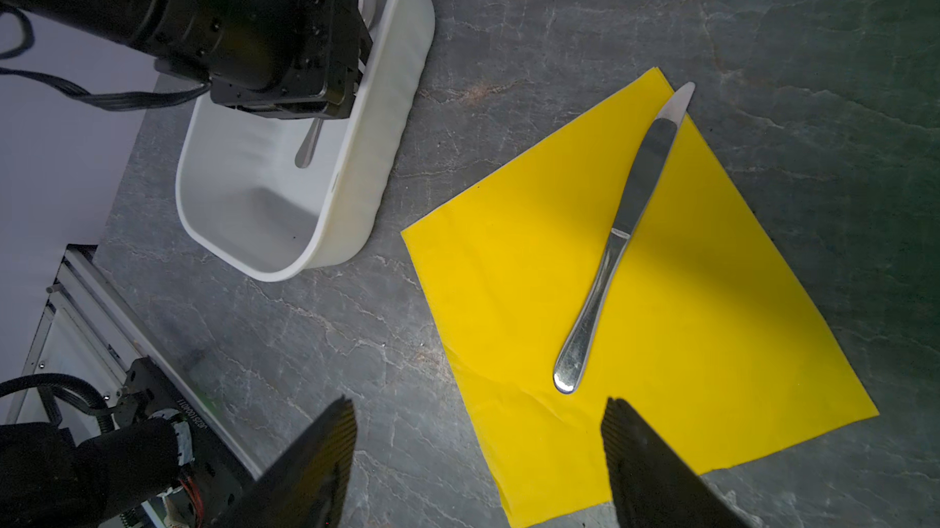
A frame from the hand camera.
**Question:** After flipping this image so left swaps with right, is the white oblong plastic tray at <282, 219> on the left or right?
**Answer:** right

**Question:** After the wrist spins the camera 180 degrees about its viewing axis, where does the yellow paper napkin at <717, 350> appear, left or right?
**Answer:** left

